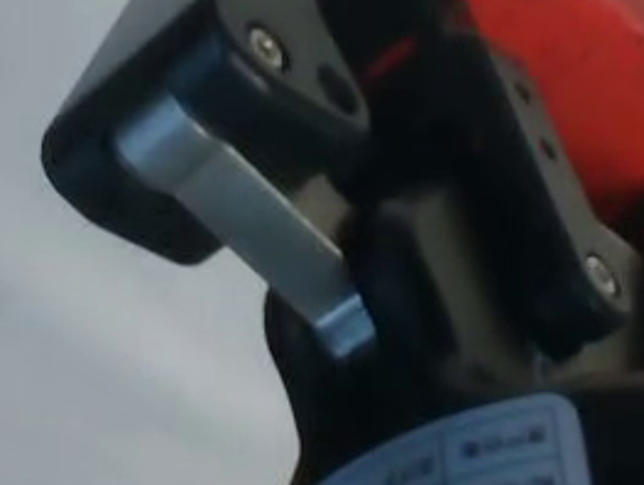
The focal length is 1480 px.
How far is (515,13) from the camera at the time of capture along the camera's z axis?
18.1 cm

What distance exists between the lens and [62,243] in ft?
2.137

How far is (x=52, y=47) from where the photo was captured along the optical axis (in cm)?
58.3

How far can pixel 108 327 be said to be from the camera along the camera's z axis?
68.6 cm

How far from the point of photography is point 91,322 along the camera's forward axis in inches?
26.89

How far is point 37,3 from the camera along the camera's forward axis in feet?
1.869

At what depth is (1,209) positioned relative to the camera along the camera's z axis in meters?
0.637

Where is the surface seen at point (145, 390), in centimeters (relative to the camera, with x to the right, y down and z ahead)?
(-8.4, 7.1, 71.3)

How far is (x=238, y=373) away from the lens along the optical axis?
27.84 inches

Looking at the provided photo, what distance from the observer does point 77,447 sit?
740mm
